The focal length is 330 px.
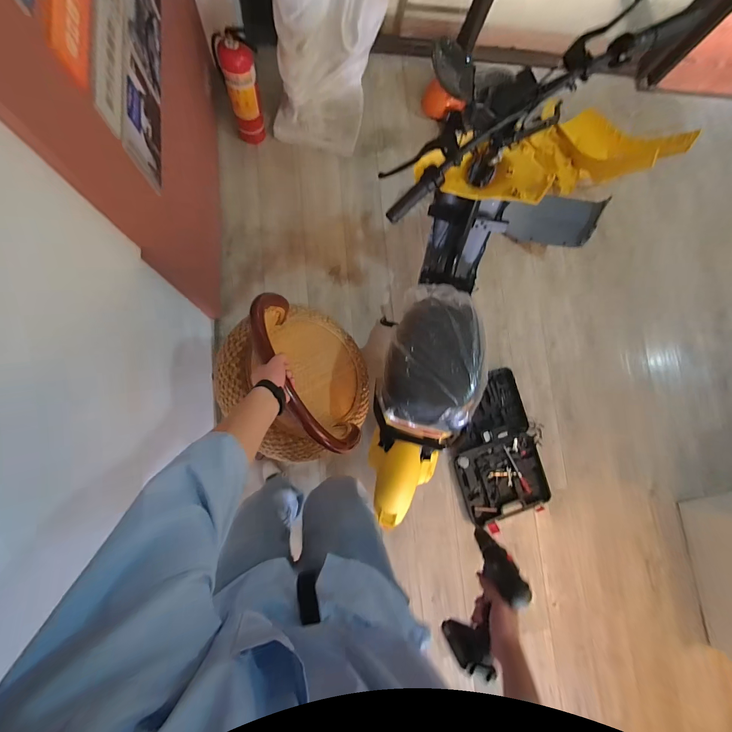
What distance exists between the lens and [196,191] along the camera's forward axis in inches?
52.21

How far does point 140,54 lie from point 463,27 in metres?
1.695

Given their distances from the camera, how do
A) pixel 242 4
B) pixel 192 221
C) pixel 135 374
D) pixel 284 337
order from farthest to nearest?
pixel 242 4 > pixel 192 221 > pixel 284 337 > pixel 135 374

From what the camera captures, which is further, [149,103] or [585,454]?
[585,454]

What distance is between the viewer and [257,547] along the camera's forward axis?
768mm

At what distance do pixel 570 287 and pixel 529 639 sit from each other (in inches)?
69.80

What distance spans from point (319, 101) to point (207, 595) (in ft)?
6.160

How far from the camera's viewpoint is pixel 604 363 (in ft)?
5.955

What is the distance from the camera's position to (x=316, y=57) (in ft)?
4.277

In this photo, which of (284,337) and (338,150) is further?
(338,150)

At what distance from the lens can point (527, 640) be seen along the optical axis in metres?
1.530

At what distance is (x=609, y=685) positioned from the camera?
1.534 metres

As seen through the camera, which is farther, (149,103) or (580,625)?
(580,625)

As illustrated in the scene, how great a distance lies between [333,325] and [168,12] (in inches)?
45.79

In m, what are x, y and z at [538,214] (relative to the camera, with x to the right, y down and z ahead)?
(0.869, -0.765, 1.668)

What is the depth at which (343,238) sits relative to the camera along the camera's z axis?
5.332ft

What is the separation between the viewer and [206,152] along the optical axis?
1.385 m

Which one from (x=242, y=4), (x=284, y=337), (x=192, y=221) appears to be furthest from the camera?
(x=242, y=4)

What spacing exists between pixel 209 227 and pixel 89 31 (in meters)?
0.817

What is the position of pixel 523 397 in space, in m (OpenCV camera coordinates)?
(0.802, 0.161, 1.685)

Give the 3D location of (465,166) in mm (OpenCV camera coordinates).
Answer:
(295, -591, 981)

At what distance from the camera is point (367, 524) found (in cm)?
71.4

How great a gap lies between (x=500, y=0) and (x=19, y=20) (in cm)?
200.0
